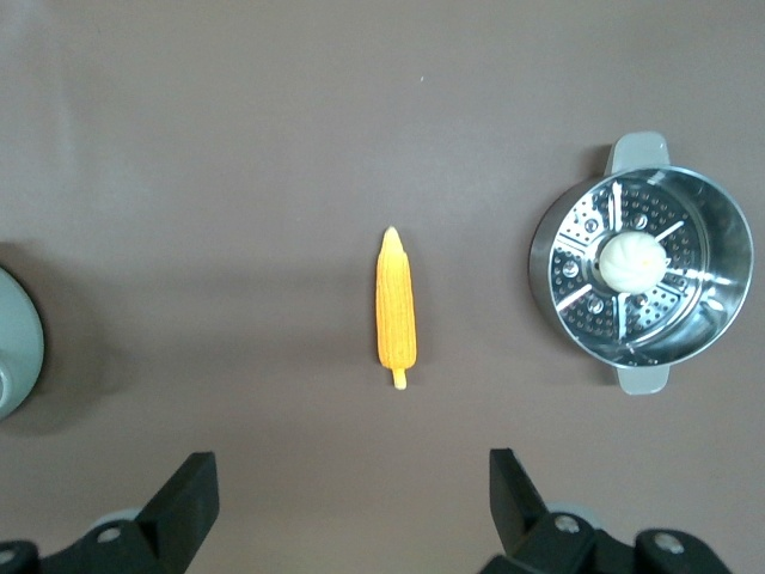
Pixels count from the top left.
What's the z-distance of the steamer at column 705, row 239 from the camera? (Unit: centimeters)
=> 57.8 cm
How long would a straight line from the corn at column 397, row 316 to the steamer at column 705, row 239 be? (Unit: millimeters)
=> 401 mm
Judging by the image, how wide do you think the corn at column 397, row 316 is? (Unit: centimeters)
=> 4.8 cm
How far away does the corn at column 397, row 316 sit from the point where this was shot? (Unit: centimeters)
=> 57.9 cm
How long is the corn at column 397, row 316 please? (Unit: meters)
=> 0.213 m
